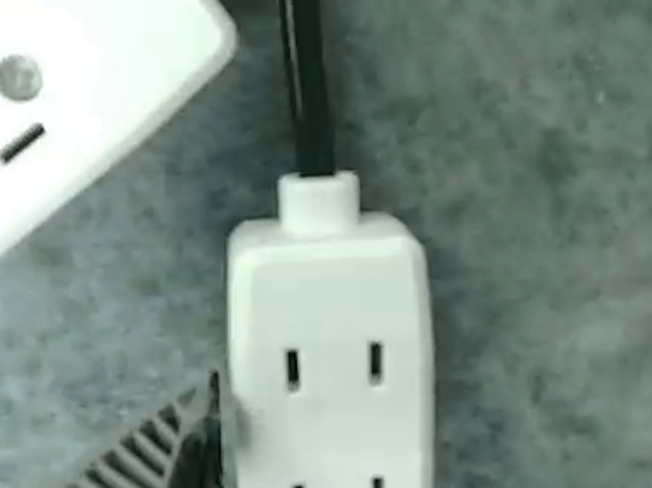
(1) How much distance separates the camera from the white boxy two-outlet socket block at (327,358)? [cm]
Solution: About 11.1 cm from the camera.
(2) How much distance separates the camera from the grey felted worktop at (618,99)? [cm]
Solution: About 11.8 cm from the camera.
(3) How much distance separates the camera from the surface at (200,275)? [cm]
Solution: About 12.4 cm from the camera.
